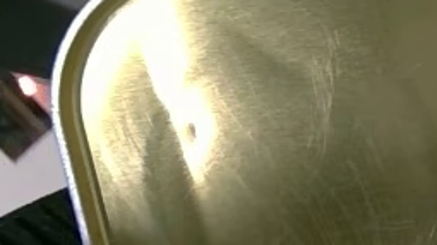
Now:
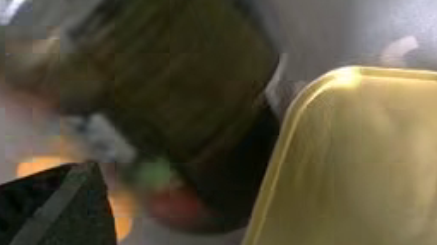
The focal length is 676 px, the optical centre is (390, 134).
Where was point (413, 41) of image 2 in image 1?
out of view
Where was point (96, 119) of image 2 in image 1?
out of view
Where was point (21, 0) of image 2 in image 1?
out of view
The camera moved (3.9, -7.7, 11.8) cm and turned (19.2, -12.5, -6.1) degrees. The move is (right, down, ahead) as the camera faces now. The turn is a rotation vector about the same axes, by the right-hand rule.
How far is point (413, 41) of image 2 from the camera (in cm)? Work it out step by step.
Same point in image 1: out of view, so can't triangulate
Depth ~ 24.5 cm
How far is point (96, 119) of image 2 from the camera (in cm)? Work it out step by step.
Same point in image 1: out of view, so can't triangulate
Depth ~ 14.5 cm
